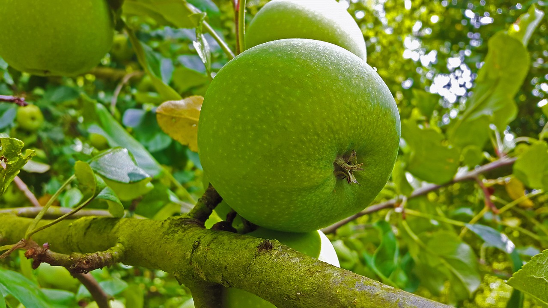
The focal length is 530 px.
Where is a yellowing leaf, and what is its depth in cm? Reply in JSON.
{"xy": [181, 120], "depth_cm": 24.5}
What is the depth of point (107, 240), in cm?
21.3
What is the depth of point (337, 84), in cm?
17.6
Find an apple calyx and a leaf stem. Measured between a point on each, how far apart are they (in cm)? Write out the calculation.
Apple calyx: at (347, 167), depth ≈ 18.3 cm
Leaf stem: at (47, 207), depth ≈ 20.9 cm
Offset in the image plane ≈ 11.6 cm
Depth offset = 20.9 − 18.3 = 2.6 cm
Total distance = √(offset in the image plane² + depth offset²) = √(11.6² + 2.6²) = 11.9 cm
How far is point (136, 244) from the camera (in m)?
0.201
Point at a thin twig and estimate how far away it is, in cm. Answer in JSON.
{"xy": [424, 192], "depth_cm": 43.6}
